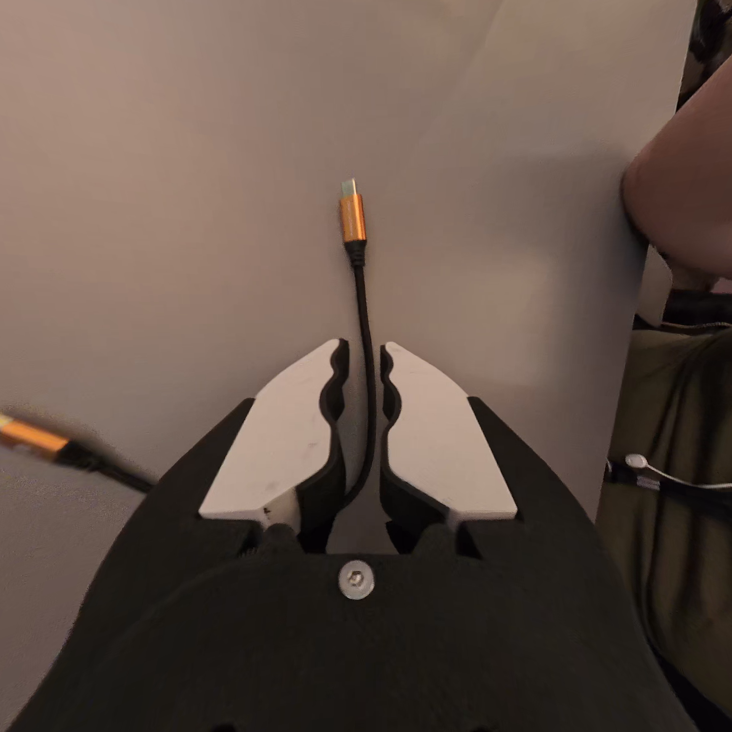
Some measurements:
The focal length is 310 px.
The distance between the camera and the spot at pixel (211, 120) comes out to 131mm.
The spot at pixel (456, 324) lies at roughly 185mm from the camera.
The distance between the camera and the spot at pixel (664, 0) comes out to 232mm.
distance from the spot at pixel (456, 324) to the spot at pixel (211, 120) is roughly 154mm
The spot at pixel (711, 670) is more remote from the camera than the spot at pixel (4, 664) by 125mm.
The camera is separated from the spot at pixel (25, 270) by 113mm.
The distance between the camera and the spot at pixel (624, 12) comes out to 217mm.
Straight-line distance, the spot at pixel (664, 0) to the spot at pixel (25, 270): 442mm.
